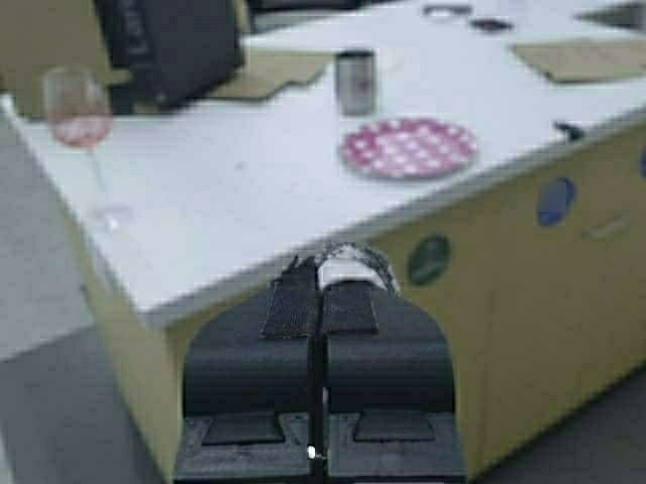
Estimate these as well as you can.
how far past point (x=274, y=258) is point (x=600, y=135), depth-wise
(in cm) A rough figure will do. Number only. 32
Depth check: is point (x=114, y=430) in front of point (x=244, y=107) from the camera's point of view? No
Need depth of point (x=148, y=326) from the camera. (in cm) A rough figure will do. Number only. 74
